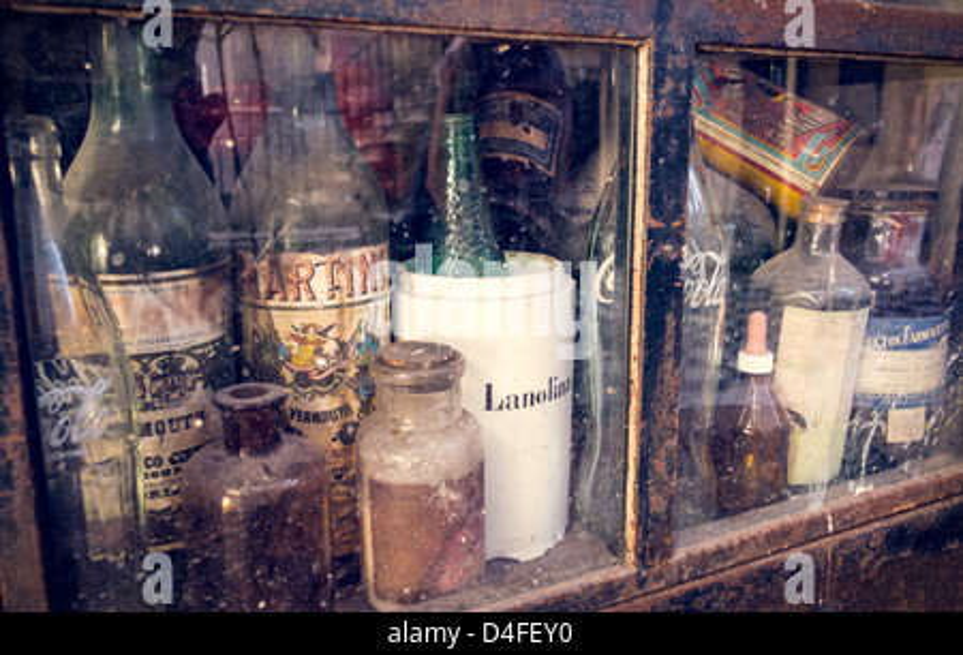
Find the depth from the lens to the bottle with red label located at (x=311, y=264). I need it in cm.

53.7 centimeters

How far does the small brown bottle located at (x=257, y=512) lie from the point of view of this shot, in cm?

49.0 centimeters

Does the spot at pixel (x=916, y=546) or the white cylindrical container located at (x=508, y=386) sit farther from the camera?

the spot at pixel (x=916, y=546)

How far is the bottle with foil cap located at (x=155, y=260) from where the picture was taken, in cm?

53.2 centimeters

